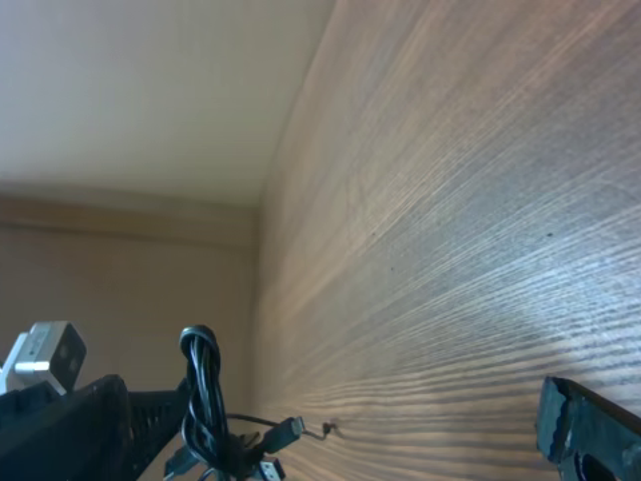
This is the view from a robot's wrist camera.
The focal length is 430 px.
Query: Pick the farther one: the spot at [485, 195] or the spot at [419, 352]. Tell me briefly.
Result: Probably the spot at [419, 352].
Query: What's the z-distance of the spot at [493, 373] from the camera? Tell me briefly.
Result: Looks like 23.9cm.
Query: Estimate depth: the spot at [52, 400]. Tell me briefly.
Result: Approximately 27.3cm.
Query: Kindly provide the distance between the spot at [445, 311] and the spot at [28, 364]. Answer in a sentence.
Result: It's about 28.0cm.
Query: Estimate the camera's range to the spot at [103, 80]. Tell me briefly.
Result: Maybe 73.4cm.
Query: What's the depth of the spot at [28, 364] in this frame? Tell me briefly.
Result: 29.4cm or so.
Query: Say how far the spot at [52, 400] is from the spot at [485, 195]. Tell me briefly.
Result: Just about 29.5cm.
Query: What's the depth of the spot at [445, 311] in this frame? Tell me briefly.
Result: 29.0cm.
